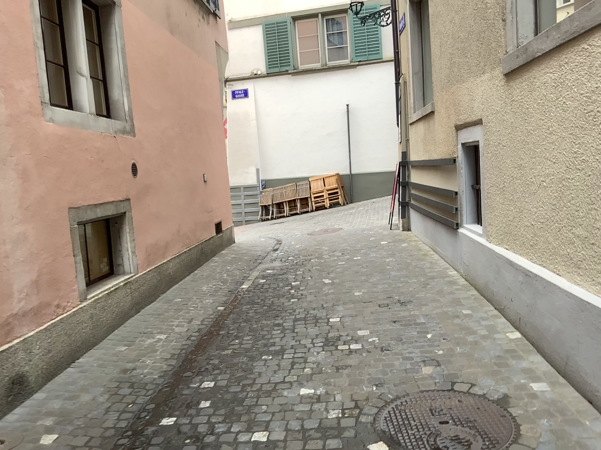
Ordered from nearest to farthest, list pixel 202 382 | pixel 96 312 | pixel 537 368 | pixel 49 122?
pixel 537 368, pixel 202 382, pixel 49 122, pixel 96 312

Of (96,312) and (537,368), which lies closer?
(537,368)

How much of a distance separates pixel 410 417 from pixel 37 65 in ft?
11.4

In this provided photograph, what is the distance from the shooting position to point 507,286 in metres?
3.93

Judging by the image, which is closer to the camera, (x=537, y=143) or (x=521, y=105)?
(x=537, y=143)

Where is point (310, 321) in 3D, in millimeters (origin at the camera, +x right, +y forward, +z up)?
(134, 4613, -886)

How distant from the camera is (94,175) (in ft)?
14.4

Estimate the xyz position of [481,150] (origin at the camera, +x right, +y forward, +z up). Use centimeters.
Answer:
(170, 457, 69)

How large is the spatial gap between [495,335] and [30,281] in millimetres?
3394

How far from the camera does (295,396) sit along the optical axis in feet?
10.3

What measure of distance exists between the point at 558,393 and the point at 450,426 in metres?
0.72

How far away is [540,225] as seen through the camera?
132 inches

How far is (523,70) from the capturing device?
137 inches

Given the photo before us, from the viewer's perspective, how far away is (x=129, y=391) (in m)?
3.45

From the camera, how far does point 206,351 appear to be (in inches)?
161

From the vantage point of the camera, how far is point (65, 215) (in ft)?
12.7

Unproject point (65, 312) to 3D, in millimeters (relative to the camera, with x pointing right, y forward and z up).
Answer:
(-1770, 3854, -668)

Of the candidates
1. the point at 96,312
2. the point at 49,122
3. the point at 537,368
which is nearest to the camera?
the point at 537,368

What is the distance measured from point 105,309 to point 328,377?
7.37ft

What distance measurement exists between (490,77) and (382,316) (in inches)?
88.0

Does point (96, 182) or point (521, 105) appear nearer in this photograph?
point (521, 105)

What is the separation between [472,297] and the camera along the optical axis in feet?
15.5

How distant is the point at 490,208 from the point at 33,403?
3.82 metres
